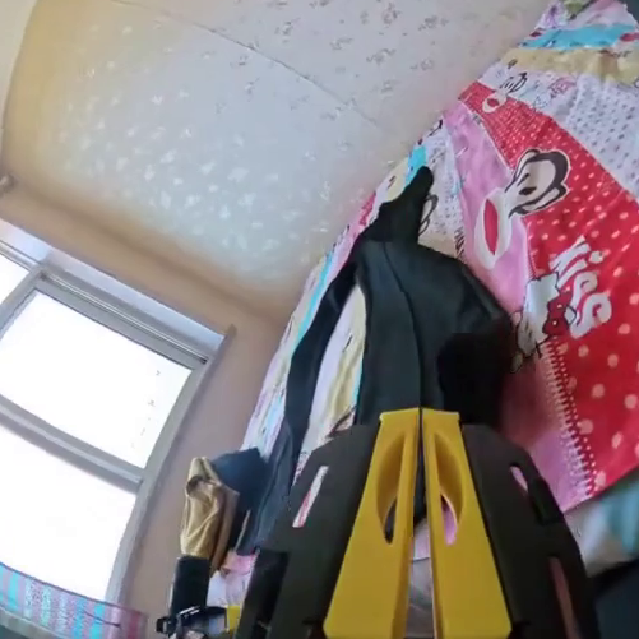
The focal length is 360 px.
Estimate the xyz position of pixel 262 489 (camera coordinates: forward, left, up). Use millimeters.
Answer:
(778, 150, -383)

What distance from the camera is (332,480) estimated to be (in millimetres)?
84

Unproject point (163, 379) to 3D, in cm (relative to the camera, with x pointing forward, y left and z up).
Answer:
(211.9, 95.9, -31.2)

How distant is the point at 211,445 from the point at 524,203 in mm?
1777

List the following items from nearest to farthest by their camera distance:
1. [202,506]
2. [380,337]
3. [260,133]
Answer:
1. [380,337]
2. [202,506]
3. [260,133]

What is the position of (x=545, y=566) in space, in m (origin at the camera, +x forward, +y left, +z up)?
(0.048, -0.043, -0.047)

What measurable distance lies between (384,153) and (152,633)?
237.4 cm

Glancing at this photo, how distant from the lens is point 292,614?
0.171 ft

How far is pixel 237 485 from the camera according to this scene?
0.85 meters

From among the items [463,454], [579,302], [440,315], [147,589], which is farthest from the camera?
[147,589]

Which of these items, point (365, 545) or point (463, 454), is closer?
point (365, 545)

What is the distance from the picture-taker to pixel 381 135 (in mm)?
1615

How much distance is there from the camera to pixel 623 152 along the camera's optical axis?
279 mm

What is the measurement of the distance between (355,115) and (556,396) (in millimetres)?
1723

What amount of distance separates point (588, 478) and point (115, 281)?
2486 millimetres

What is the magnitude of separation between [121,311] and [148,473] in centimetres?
105.5

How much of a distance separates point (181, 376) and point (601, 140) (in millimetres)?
2257

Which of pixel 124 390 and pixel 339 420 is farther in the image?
pixel 124 390

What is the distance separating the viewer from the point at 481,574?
5.1 cm

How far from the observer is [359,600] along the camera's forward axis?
0.172 feet

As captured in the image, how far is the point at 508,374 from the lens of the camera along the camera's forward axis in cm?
25.2

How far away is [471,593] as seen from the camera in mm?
48

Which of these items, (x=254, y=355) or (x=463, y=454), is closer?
(x=463, y=454)
